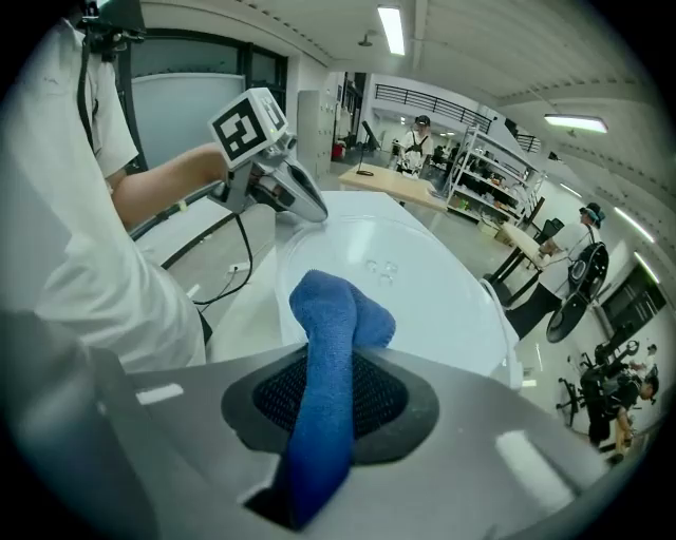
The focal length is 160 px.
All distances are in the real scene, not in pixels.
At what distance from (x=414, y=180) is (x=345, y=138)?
3470 millimetres

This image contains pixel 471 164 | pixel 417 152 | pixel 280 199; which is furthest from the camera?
pixel 471 164

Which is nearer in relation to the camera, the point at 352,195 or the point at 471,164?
the point at 352,195

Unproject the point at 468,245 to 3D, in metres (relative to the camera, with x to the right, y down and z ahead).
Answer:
(2.259, -0.337, 2.267)

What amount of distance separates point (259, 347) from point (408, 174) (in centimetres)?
213.7

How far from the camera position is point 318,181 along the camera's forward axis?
312.1 centimetres

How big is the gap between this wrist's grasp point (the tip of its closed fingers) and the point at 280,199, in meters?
0.183

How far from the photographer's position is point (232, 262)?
147.4 cm

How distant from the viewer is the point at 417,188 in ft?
4.602

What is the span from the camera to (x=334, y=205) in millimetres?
340

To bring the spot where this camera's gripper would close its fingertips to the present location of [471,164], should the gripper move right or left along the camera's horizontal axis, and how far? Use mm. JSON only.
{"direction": "right", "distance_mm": 2742}

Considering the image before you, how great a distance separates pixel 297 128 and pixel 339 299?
11.420 feet

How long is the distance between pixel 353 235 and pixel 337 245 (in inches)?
1.10

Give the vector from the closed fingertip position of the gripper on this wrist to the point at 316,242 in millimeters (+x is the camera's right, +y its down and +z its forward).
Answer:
(-23, -86, 117)

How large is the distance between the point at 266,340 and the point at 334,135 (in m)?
4.445

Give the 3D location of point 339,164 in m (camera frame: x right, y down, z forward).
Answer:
(0.069, -2.924, 4.143)

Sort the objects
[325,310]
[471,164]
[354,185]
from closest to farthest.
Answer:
[325,310]
[354,185]
[471,164]

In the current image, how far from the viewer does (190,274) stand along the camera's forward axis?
130.0cm

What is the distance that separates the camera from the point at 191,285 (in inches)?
48.30

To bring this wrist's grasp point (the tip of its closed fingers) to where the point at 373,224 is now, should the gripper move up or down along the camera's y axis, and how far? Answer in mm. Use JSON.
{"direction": "up", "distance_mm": 117}

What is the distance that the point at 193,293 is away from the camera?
1176 millimetres

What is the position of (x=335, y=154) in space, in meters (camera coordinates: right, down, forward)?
(-0.050, -2.977, 3.772)

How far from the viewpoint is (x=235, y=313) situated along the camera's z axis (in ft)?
1.304

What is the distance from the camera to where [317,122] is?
2.211m

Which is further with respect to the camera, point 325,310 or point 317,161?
point 317,161

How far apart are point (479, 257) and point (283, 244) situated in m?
3.004
